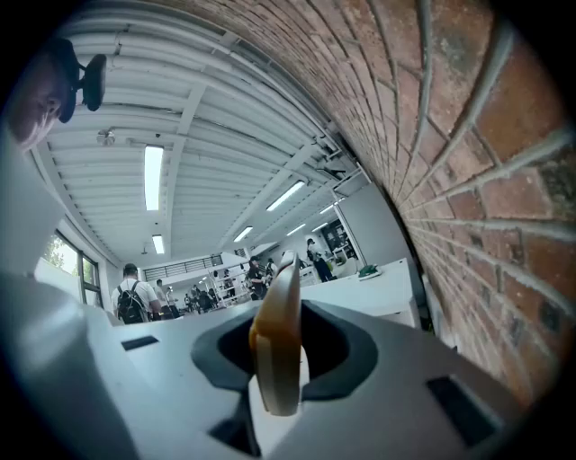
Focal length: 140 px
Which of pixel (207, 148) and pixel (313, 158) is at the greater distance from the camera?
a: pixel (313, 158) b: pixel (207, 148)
a
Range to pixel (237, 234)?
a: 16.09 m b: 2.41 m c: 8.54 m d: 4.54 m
d
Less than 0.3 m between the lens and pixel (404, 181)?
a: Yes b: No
b
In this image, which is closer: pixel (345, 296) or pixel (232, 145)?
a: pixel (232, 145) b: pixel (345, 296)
b
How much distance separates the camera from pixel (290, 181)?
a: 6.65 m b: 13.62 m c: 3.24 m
c
